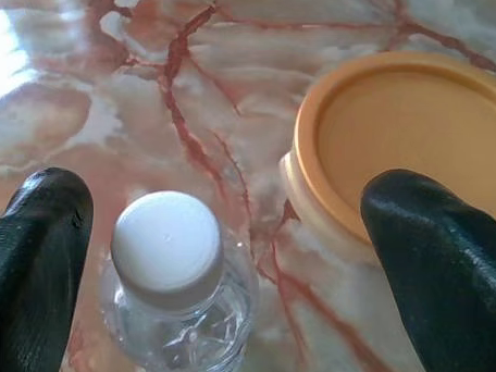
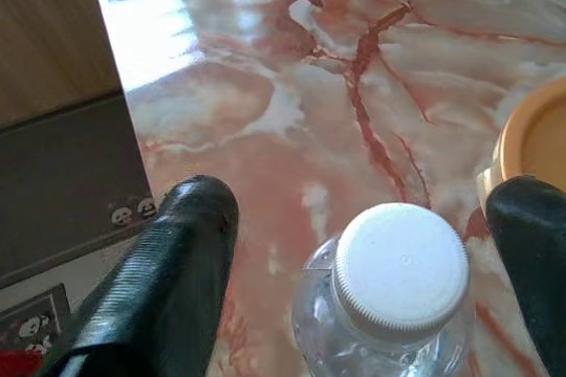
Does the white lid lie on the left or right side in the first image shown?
left
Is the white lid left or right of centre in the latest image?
right
